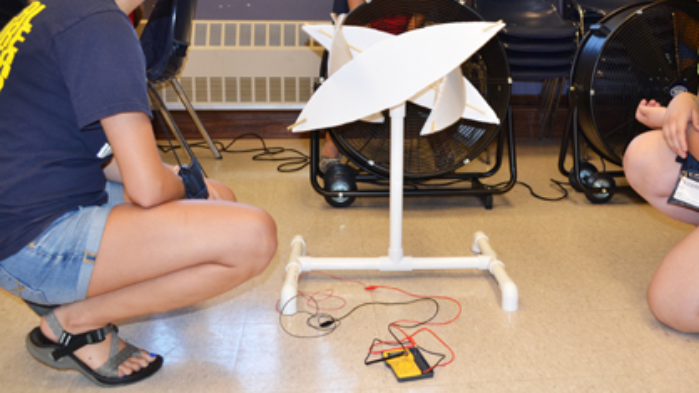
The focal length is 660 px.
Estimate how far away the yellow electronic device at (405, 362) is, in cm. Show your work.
Edges: (382, 353), (433, 375)
True size ~ 11.0 cm
Size in the image = sqrt((433 - 382)**2 + (375 - 353)**2) = 56 px
Depth = focal length * true size / size in the image = 660 * 11.0 / 56 = 129.6 cm
